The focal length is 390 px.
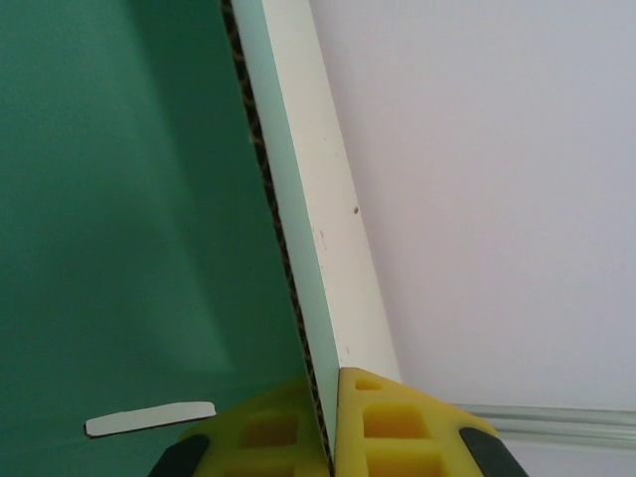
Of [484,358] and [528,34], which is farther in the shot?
[484,358]

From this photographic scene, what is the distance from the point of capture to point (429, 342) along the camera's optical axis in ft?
1.675

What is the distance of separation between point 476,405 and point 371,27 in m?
0.491

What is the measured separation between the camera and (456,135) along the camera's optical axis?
38.6cm

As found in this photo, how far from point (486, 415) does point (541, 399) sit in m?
0.074

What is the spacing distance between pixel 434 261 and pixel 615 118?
0.217 meters

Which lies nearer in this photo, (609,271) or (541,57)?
(541,57)

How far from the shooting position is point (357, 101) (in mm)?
405

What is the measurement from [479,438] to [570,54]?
37.6 cm

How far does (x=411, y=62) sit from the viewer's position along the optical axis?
0.369 meters

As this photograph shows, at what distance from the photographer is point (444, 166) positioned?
0.403 metres

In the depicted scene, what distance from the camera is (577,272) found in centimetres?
40.6

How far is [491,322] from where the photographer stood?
0.466 m

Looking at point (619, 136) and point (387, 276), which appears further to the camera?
point (387, 276)

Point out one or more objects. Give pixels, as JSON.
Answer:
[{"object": "paper box", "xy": [130, 199]}]

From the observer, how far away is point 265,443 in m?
0.072

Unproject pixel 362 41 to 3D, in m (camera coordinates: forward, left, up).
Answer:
(0.377, -0.041, 0.192)

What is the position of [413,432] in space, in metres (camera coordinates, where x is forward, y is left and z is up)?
(0.070, -0.017, -0.035)
